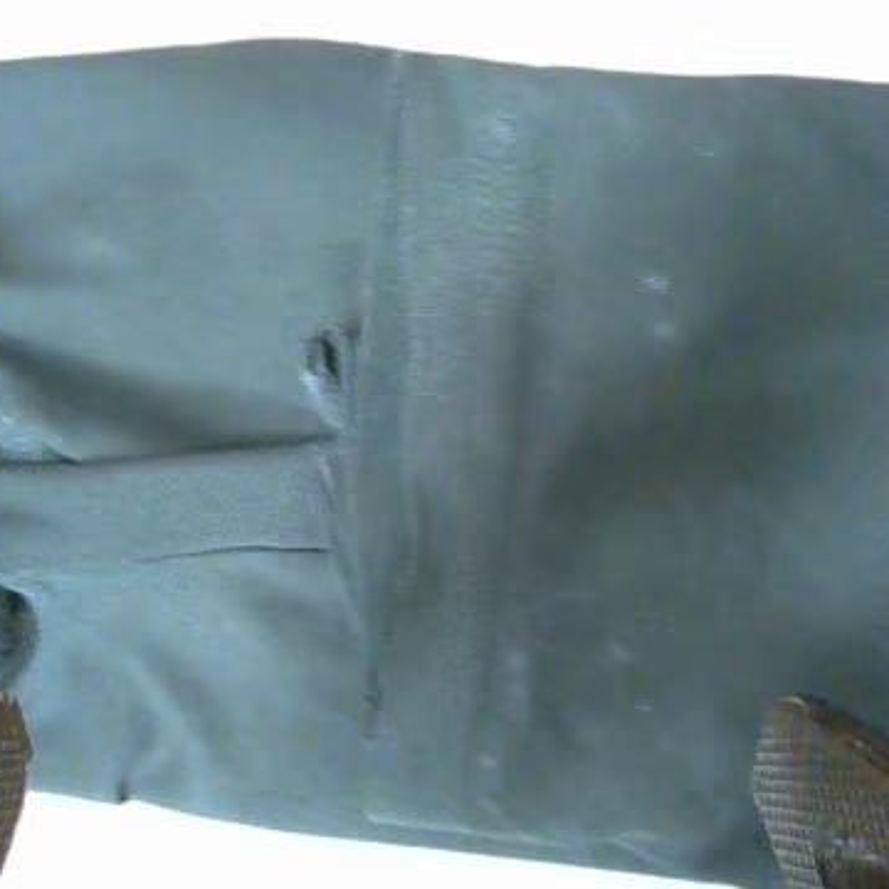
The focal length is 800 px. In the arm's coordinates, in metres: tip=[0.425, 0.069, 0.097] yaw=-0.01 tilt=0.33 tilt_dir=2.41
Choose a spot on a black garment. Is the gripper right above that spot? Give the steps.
Black garment: pixel (406, 418)
Where the gripper would land: (492, 514)
Offset right in the image ≈ -0.019 m
Offset up in the image ≈ 0.022 m
Image right, in the arm's axes = (cos(yaw), sin(yaw)) = (cos(-0.01), sin(-0.01)) = (1.000, -0.010)
Image up, in the arm's axes = (-sin(yaw), cos(yaw)) = (0.010, 1.000)
Move = offset right × image right + offset up × image up = -0.019 × (1.000, -0.010) + 0.022 × (0.010, 1.000) = (-0.019, 0.022) m
Target = tip + move = (0.425, 0.069) + (-0.019, 0.022) = (0.406, 0.091) m
Distance to move = √((-0.019)² + 0.022²) = 0.029 m
Lined up (within 0.02 m)? 0.029 ≥ 0.02, so no
